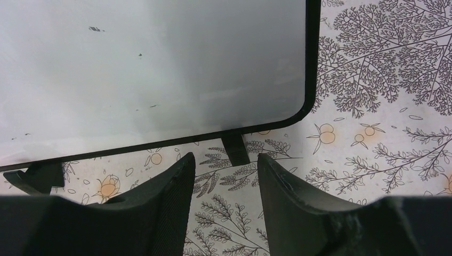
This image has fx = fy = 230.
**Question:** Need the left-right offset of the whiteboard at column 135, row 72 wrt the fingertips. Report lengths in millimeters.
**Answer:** Around 44 mm left.

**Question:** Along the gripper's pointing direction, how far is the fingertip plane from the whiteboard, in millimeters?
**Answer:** Roughly 12 mm ahead of the tips.

